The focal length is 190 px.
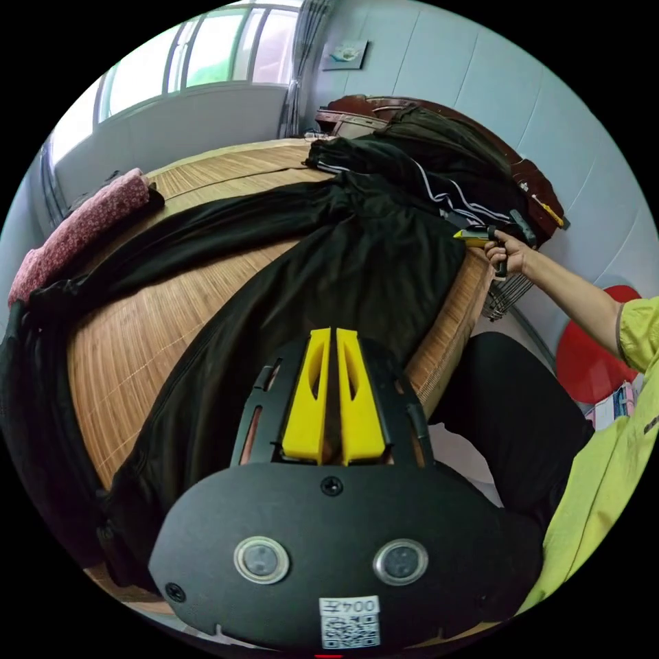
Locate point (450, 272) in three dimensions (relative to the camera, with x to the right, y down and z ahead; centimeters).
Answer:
(23.8, -12.8, 33.3)

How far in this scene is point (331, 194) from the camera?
0.399 metres

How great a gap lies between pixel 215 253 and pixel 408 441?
1.169ft

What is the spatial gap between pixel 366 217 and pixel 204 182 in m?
0.580

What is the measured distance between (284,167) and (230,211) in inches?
19.54

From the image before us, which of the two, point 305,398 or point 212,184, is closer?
point 305,398

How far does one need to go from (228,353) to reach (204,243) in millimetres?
232

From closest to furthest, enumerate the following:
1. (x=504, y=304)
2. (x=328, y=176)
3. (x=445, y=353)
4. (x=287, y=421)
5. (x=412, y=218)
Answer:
(x=287, y=421), (x=445, y=353), (x=412, y=218), (x=328, y=176), (x=504, y=304)

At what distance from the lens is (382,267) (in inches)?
11.70

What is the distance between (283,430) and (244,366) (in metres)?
0.140

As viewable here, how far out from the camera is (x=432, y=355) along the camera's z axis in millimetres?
244

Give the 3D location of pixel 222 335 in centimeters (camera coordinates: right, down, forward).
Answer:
(-12.4, -0.1, 19.9)

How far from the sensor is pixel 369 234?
0.338 metres

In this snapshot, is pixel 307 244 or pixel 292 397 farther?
pixel 307 244

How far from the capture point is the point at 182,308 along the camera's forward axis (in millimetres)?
221

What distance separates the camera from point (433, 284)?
0.987 feet

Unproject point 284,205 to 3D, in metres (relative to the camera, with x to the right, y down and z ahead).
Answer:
(-0.100, -0.275, 0.347)

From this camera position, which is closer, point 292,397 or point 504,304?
point 292,397

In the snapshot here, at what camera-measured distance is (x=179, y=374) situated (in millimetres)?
172

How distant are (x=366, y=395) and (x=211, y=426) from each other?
159 mm

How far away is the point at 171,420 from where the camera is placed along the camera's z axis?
0.472 ft

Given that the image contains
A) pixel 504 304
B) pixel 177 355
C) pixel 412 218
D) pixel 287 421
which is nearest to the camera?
pixel 287 421

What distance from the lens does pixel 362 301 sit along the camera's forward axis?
0.834 feet
